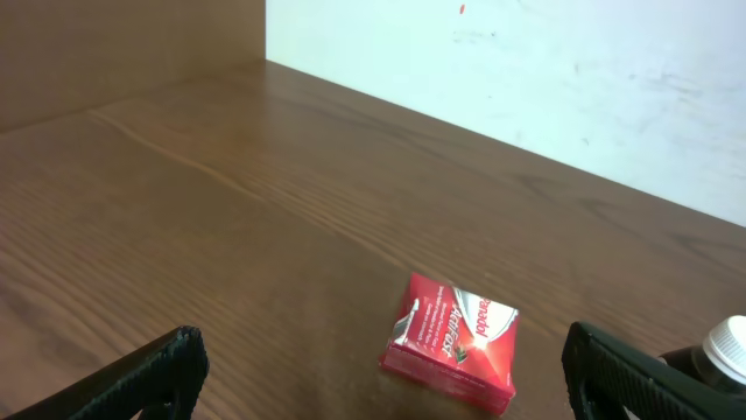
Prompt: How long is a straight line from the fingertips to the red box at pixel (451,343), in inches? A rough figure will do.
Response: 7 inches

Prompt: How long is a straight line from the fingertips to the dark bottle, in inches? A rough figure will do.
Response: 8 inches

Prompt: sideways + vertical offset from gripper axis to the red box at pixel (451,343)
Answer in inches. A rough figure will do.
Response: 2 inches to the right, then 5 inches down

